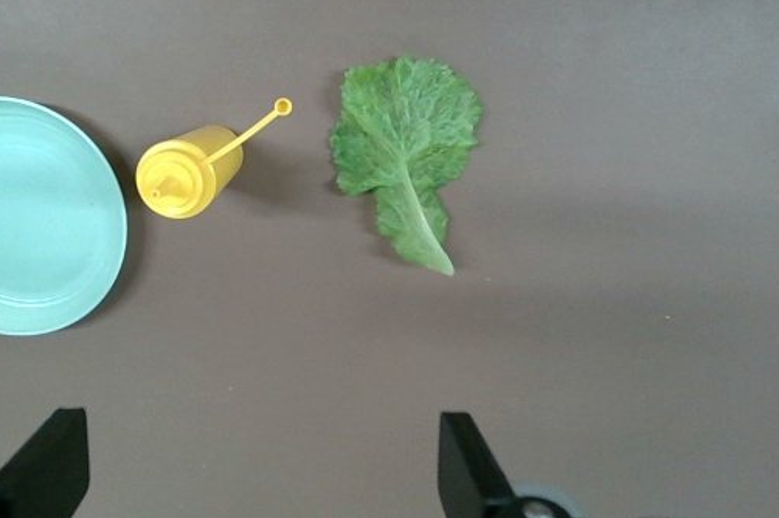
How far left/right must the TCP travel to sit in line with the green lettuce leaf near <402, 141>? (in cm)

8.6 right

How far ahead, along the approach direction, is the yellow squeeze bottle near <182, 172> from the gripper fingers? (in cm) Digits only.

18.6

Find the depth of the green lettuce leaf near <402, 141>. (in cm) Digits only.

46.3

Say whether the arm needs to shift left or right to align with the mint-green plate near <5, 203>.

left

What two moves in the plane perpendicular to the gripper's axis would put the TCP in line with the yellow squeeze bottle near <182, 172>? (in cm)

5.9 left, then 5.8 up

How much up or down, in end-effector terms, separates the jaws' aim from the green lettuce leaf near <402, 141>? (in cm)

7.5 up

